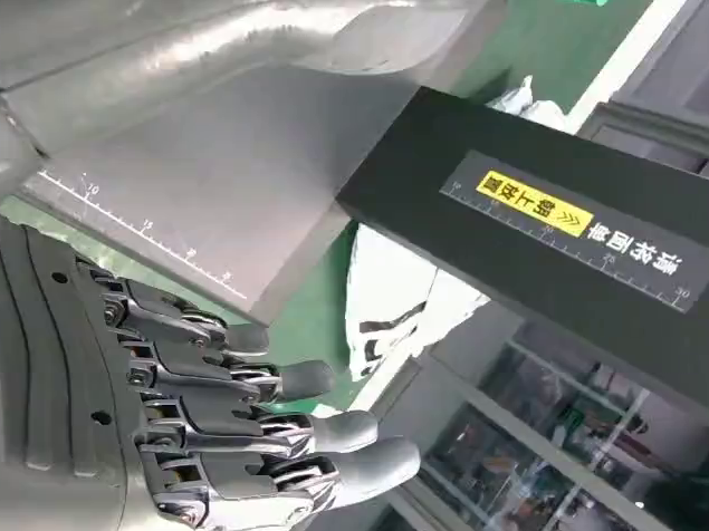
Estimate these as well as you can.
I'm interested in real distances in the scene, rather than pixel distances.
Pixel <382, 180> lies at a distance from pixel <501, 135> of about 0.112m.
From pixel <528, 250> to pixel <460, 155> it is 0.111m.
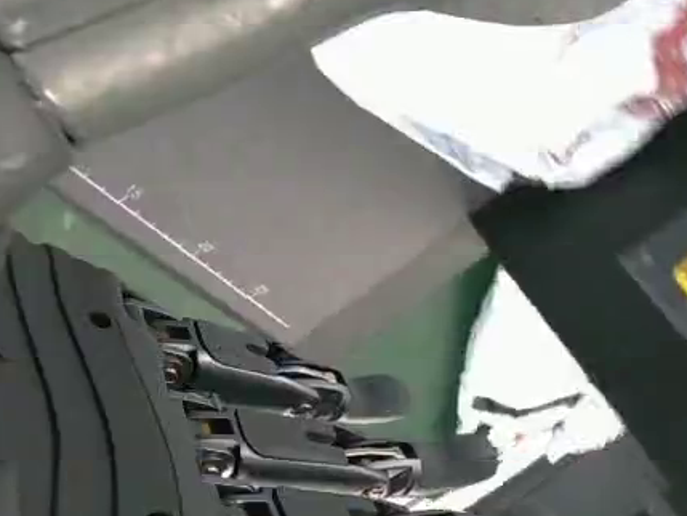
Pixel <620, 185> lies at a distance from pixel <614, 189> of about 0.005m.
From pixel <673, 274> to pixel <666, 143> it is 0.087m.
